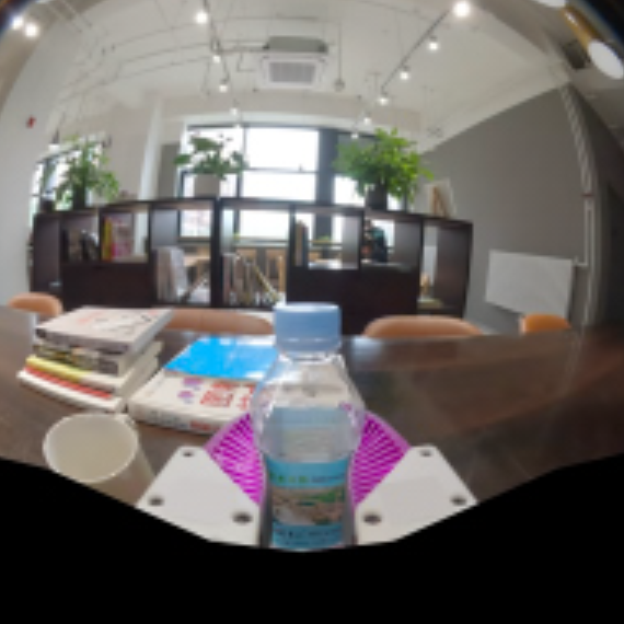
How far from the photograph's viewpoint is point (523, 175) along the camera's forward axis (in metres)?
2.55

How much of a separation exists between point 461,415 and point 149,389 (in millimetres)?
431

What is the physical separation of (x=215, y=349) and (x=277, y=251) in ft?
16.25

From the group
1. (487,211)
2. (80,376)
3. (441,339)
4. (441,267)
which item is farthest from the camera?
(487,211)

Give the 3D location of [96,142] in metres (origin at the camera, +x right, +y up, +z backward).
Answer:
(-4.761, 3.638, -4.072)

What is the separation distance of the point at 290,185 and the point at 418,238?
4.96 m

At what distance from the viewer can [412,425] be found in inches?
13.51

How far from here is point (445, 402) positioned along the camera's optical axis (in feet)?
1.30

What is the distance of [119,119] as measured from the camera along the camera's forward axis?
4.11 meters

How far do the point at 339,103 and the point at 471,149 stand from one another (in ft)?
9.80

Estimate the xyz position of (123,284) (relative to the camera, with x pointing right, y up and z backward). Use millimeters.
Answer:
(-1069, 141, -1370)

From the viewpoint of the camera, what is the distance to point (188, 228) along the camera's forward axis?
558.8 cm

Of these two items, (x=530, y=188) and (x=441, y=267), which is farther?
(x=530, y=188)

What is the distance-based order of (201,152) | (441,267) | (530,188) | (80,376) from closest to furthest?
(80,376) → (201,152) → (441,267) → (530,188)

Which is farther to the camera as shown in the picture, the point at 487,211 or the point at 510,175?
the point at 487,211

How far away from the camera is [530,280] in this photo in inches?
104.09

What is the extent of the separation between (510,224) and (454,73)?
2525 millimetres

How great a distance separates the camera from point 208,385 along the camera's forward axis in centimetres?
35.4

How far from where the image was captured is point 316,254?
5.65 metres

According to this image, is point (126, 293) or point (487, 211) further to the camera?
point (487, 211)

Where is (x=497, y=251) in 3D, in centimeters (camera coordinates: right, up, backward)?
(257.8, 78.7, -329.9)

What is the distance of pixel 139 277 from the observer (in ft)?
4.50

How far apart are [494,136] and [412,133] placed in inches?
102.21
